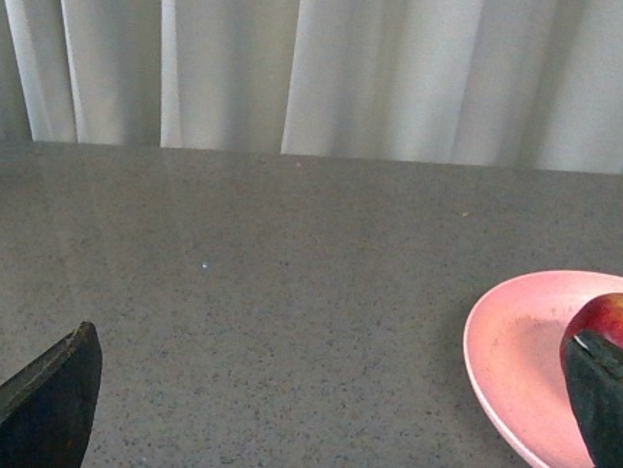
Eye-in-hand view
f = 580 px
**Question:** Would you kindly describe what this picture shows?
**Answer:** A robot gripper's dark fingers reach over a speckled grey surface towards a pink plate holding a reddish round object that looks like a fruit, with pale drapes behind.

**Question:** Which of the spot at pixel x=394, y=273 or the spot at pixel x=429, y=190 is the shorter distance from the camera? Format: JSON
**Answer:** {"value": "spot at pixel x=394, y=273"}

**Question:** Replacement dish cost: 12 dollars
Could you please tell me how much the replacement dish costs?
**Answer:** The replacement dish costs 12 dollars.

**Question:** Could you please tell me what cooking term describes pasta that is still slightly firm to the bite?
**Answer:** Al dente

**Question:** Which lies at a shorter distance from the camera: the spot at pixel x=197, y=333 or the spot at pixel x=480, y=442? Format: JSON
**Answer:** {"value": "spot at pixel x=480, y=442"}

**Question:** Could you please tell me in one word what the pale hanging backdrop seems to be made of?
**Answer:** Fabric

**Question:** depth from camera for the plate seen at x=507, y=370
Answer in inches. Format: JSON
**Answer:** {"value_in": 16.8}

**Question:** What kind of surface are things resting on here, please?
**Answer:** A speckled dark grey tabletop

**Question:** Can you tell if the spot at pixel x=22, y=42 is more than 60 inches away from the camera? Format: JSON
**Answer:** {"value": false}

